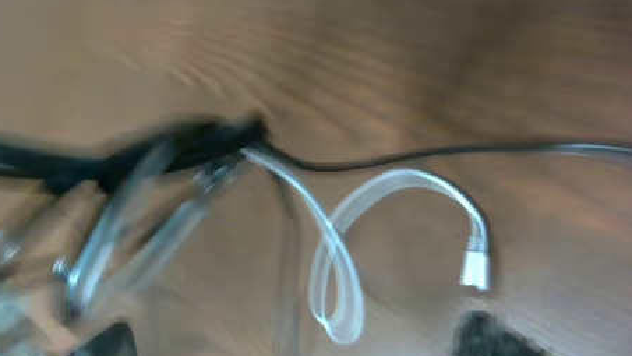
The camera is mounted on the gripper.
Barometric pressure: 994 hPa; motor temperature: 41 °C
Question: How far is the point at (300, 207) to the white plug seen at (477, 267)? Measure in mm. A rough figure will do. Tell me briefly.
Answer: About 133 mm, straight-line.

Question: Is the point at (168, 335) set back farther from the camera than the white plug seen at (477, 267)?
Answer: yes

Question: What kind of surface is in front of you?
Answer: A brown, wood-grained surface.

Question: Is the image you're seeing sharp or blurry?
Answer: Blurry, especially around the edges.

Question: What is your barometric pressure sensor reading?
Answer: My barometric pressure sensor reads 994 hPa.

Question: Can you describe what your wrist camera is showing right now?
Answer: A pale, ribbon-like cable curls into a loop and ends in a small white tip. A thin dark cable runs off to the right, and there is a blurry cluster of dark and metallic parts on the left. They are seen against a brown, wood-grained surface.

